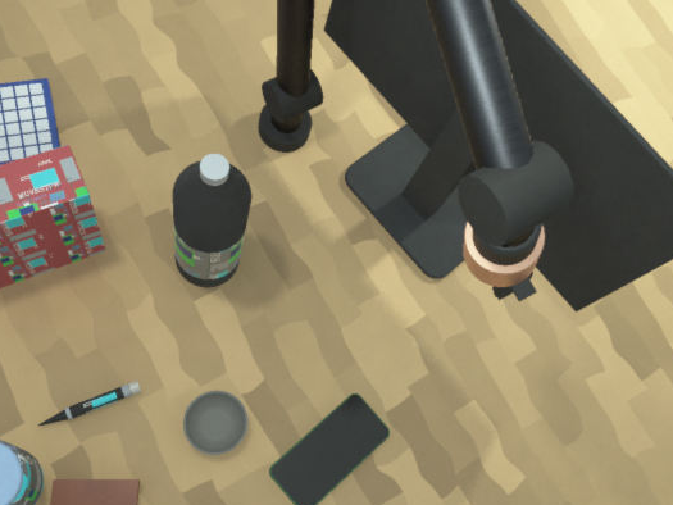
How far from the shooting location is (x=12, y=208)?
2.982 ft

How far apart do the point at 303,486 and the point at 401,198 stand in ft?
1.444

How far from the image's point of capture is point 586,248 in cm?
97.1

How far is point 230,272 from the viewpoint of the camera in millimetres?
1102

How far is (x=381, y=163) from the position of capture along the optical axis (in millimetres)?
1224

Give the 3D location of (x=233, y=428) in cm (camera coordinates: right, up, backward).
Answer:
(-13.4, -23.1, -107.0)

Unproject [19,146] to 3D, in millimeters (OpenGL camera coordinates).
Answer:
(-432, 145, -1130)

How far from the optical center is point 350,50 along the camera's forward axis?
1125 mm

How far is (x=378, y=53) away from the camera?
1072 millimetres

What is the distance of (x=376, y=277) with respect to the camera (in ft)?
3.857

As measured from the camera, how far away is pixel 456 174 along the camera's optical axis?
1.052m

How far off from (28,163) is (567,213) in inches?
24.64

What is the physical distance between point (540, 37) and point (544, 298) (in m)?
0.504

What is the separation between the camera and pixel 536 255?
699 millimetres

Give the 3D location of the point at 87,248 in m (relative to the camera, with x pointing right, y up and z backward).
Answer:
(-0.326, 0.006, -1.081)
